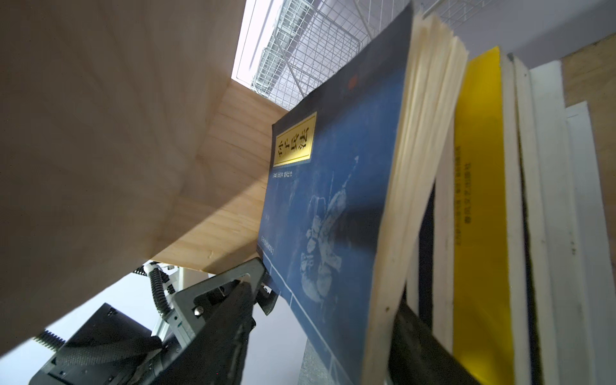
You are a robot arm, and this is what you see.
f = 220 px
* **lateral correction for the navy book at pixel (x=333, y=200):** 1.2 cm right
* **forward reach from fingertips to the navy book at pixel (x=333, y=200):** 2.8 cm
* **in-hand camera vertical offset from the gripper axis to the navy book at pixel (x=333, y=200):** 3.5 cm up
